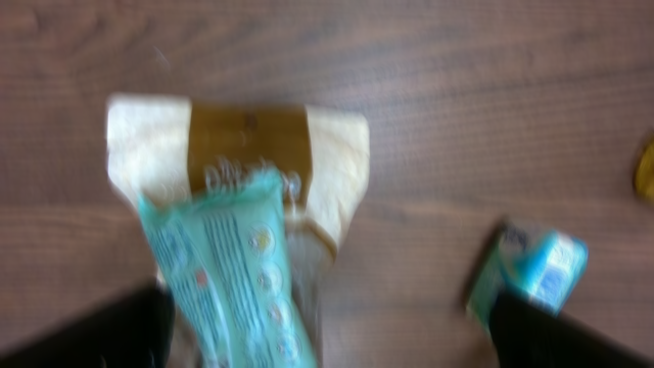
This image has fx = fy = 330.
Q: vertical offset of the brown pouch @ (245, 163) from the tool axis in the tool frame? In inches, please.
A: Estimate: 0.1 in up.
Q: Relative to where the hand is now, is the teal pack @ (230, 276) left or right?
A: The answer is left.
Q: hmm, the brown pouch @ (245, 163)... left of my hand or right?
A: For the brown pouch @ (245, 163), it's left.
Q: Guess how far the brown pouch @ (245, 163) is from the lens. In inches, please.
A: 7.2 in.
